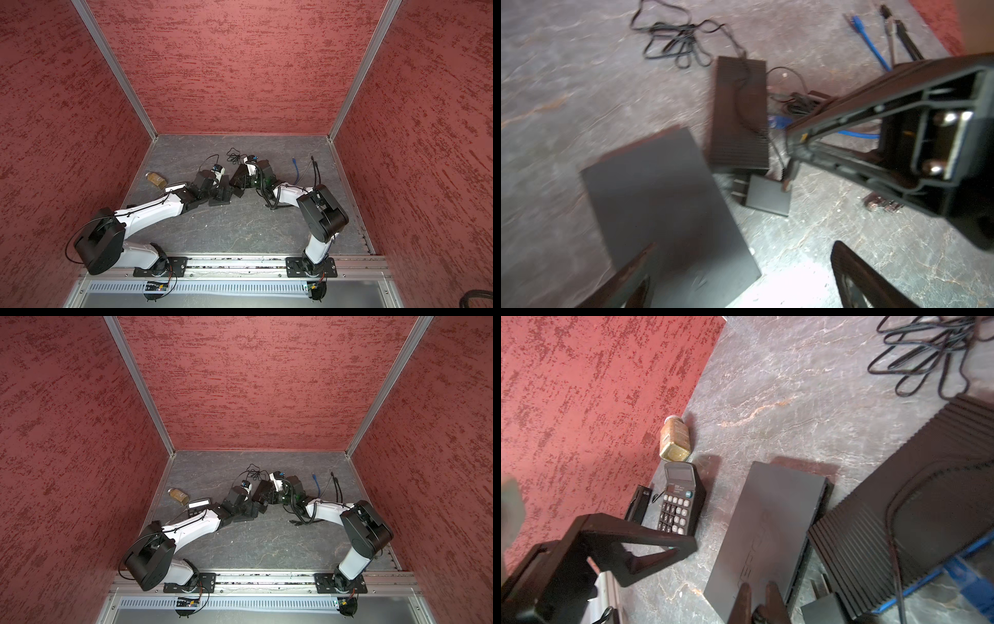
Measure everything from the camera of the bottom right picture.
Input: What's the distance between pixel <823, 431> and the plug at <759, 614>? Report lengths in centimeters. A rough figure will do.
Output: 20 cm.
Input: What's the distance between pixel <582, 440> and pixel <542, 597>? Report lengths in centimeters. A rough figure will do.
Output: 52 cm.
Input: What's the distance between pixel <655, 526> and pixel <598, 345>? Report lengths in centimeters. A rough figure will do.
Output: 41 cm.
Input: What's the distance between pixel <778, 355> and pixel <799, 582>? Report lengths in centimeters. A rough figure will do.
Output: 32 cm.
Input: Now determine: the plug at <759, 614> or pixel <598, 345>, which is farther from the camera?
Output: Pixel <598, 345>.
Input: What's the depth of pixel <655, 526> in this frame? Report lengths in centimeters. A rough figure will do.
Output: 47 cm.
